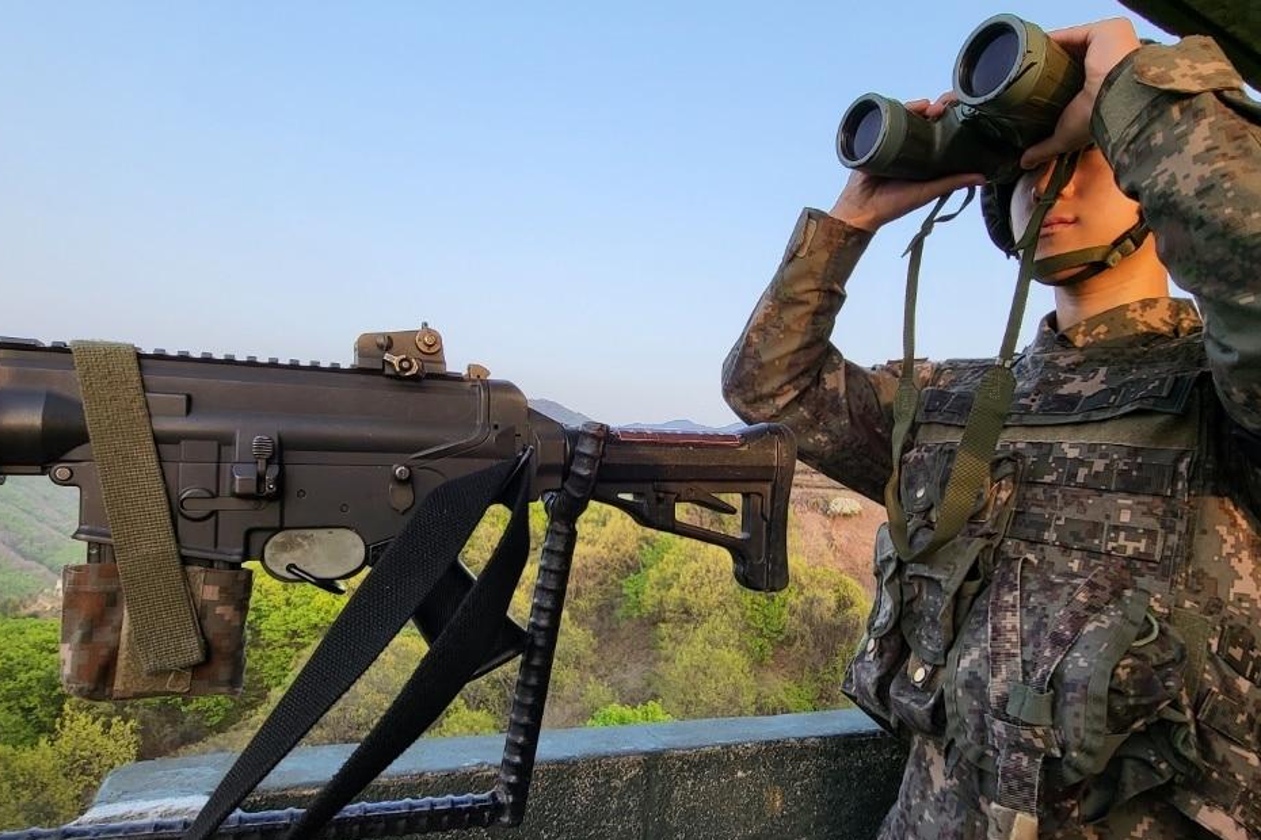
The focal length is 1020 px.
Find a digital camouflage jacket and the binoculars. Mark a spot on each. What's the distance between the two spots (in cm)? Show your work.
Digital camouflage jacket: at (1142, 561), depth: about 73.3 cm
Binoculars: at (979, 113), depth: about 77.0 cm
Difference in the image plane: about 35.3 cm
Depth difference = 77.0 - 73.3 = 3.7 cm
Total distance = sqrt(difference in the image plane^2 + depth difference^2) = sqrt(35.3^2 + 3.7^2) = 35.5 cm
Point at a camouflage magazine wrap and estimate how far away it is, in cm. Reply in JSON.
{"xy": [111, 630], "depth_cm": 56.8}
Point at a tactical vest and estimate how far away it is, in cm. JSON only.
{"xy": [1122, 613], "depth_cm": 70.5}
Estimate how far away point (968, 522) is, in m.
0.83
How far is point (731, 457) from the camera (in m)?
0.71
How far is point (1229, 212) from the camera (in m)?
0.64
